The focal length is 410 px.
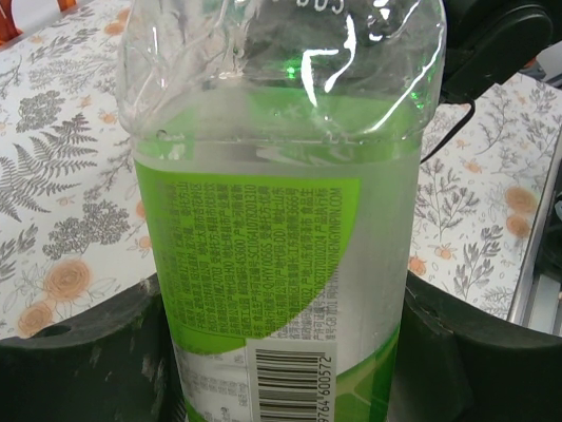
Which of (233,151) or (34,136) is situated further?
(34,136)

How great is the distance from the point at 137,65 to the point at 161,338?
6.2 cm

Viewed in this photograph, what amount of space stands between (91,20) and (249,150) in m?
0.666

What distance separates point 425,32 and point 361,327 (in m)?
0.058

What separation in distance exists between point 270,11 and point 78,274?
1.275ft

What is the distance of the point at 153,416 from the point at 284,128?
2.93 inches

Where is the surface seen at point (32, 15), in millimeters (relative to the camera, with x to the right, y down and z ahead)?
(-373, -294, 609)

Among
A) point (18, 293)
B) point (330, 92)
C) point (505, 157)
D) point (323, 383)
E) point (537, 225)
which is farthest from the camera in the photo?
point (505, 157)

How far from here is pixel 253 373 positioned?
0.091 metres

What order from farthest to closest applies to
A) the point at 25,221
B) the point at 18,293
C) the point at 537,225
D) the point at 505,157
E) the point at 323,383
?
the point at 505,157, the point at 537,225, the point at 25,221, the point at 18,293, the point at 323,383

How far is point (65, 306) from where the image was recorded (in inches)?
14.87

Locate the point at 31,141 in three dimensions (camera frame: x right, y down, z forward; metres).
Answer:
(-0.290, -0.080, 0.476)

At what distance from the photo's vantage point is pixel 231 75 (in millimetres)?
71

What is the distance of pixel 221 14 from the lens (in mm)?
72

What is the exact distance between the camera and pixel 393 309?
90mm

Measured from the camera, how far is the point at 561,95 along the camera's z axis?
2.010 feet

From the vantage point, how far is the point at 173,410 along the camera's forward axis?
109 millimetres

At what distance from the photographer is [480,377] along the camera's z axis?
64mm

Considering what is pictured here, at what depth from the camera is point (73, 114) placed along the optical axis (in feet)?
1.653

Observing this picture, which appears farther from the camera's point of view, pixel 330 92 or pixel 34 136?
pixel 34 136

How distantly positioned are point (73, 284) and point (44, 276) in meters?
0.029

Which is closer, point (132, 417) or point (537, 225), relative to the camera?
point (132, 417)

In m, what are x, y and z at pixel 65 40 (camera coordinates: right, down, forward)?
(-0.306, -0.242, 0.579)
